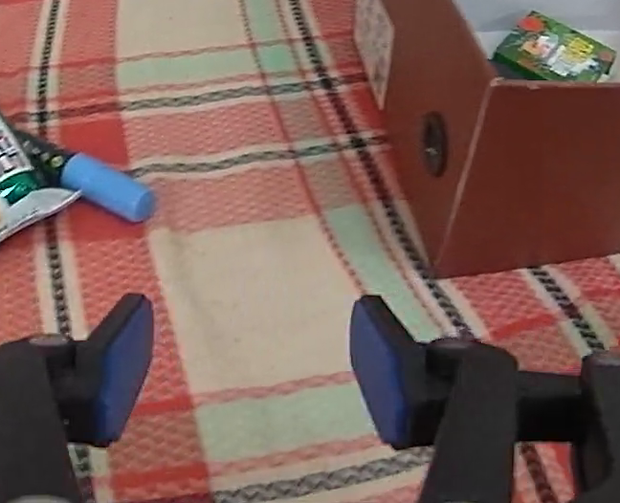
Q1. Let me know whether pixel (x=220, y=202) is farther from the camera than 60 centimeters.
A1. No

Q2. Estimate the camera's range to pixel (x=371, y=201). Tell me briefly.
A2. Somewhere near 31.5 centimeters.

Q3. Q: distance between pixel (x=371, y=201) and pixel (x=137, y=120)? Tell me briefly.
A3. Straight line: 12.1 centimeters.

